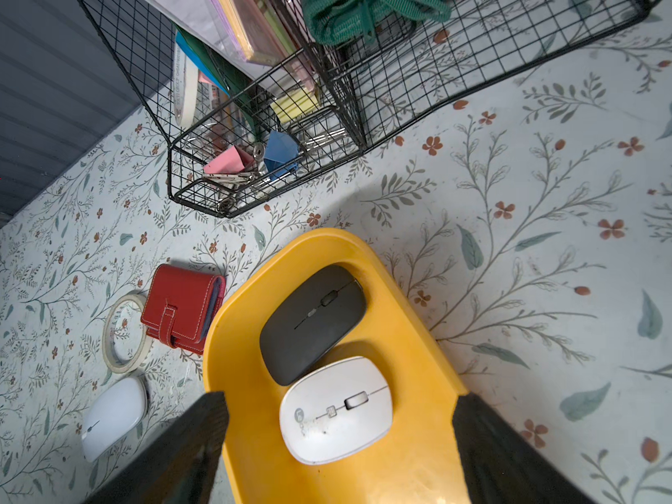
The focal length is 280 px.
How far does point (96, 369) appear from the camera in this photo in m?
0.393

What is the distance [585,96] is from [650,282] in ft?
0.418

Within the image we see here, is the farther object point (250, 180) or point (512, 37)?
point (250, 180)

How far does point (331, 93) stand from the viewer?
0.638 ft

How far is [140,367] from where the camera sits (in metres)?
0.355

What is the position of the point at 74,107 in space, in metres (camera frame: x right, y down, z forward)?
(-0.450, -0.233, 0.491)

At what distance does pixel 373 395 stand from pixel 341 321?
5.4 centimetres

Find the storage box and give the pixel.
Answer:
(410, 340)

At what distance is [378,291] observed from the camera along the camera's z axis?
23.8 cm

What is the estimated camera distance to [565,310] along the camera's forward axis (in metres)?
0.183

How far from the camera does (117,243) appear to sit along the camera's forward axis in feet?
1.411

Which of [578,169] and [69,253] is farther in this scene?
[69,253]

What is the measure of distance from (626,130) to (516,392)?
18.2 cm

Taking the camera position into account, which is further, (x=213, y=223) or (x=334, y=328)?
(x=213, y=223)

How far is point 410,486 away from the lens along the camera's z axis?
0.662ft

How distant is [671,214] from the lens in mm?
169

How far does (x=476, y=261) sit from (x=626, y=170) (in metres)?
0.108

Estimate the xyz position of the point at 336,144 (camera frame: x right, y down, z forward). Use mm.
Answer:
(0, -103, 287)
